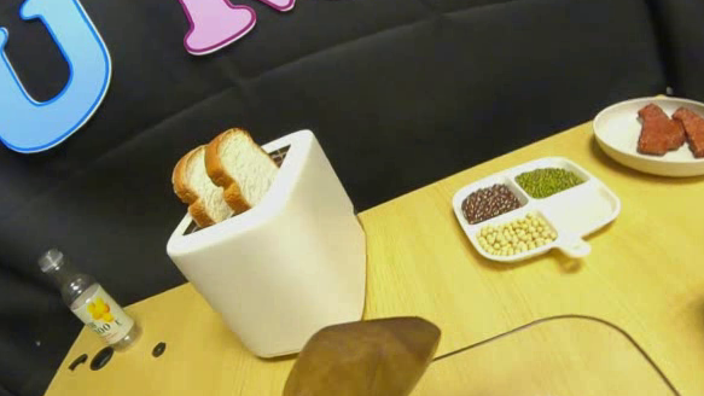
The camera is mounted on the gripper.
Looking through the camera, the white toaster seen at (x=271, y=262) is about 28.5 cm away.
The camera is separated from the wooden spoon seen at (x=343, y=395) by 8.7 cm.
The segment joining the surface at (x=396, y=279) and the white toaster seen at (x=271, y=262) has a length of 15.9 cm.
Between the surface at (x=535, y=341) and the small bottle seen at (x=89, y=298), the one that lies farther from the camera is the small bottle seen at (x=89, y=298).
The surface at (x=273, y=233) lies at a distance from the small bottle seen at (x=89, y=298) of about 36.8 cm.
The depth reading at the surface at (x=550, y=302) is 28.1 cm.
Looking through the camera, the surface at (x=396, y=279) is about 39.3 cm away.
